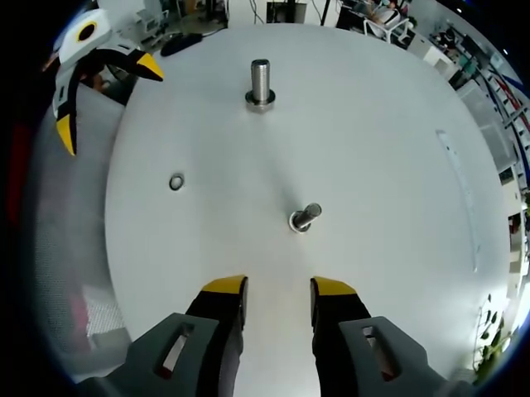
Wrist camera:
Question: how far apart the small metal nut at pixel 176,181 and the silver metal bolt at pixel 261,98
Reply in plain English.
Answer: 0.130 m

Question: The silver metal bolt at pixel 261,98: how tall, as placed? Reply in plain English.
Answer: Its top is 0.066 m up.

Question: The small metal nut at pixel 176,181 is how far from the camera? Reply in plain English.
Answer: Looks like 0.166 m.

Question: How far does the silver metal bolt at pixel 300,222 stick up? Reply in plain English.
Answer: It stands 0.058 m high.

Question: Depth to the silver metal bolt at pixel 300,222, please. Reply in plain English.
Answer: About 0.140 m from the camera.

